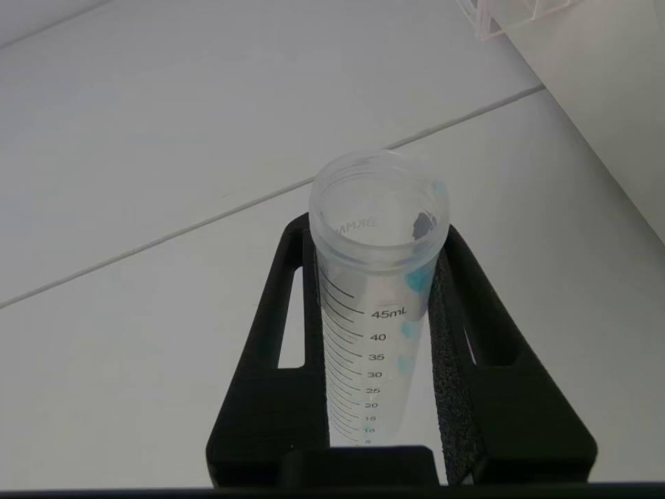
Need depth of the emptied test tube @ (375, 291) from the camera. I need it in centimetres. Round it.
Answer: It's 11 cm away.
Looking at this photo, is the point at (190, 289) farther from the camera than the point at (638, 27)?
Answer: yes
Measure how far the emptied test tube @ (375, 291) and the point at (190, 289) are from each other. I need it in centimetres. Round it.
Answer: roughly 33 cm
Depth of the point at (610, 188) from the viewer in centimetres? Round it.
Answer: About 35 cm from the camera.
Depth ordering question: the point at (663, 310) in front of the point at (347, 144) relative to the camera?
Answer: yes
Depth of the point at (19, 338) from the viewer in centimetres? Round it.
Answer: 43 cm or so.
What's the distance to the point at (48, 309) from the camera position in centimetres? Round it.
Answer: Its depth is about 43 cm.
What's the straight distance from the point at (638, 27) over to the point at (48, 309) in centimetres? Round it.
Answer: Around 53 cm, point to point.
